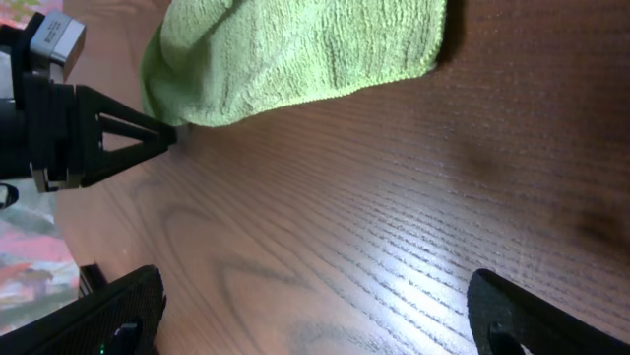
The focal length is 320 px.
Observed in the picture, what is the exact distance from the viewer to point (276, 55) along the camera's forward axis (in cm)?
20.2

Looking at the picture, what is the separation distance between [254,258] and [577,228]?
0.184 m

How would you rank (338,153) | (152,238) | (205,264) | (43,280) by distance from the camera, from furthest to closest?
(43,280)
(152,238)
(205,264)
(338,153)

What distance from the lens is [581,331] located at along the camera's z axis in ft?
0.199

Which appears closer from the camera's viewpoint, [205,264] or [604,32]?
[604,32]

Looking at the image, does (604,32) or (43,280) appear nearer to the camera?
(604,32)

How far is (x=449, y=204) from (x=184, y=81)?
9.51 inches

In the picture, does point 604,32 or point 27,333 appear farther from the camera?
point 604,32

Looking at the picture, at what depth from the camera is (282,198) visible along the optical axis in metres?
0.208

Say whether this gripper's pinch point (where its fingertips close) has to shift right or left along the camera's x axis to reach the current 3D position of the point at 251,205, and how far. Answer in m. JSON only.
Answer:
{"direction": "left", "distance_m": 0.043}

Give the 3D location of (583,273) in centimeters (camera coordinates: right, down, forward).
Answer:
(9.2, 3.3, 10.7)

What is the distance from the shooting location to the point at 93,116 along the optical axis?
9.06 inches

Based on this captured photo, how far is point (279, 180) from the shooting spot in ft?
0.688

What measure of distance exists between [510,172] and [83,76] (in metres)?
0.666

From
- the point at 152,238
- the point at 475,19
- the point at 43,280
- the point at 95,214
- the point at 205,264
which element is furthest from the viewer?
the point at 43,280

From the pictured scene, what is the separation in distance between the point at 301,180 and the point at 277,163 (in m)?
0.025

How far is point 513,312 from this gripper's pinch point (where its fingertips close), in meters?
0.052

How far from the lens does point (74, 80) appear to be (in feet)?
1.963

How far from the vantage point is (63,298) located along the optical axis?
1.009 metres

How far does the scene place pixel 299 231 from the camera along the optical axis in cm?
19.7

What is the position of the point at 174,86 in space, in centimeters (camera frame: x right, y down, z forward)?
(-12.2, -8.0, 28.3)

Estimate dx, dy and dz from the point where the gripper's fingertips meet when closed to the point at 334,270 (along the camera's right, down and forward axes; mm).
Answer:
(13, 18, 85)

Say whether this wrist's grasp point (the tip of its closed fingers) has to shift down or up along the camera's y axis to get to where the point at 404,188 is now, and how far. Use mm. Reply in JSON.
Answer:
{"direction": "up", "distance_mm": 29}

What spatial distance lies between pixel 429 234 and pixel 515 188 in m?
0.039

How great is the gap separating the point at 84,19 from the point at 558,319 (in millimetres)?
718

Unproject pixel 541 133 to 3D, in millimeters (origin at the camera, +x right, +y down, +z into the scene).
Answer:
(83, -15, 114)

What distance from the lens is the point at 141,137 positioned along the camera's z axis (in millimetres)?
287
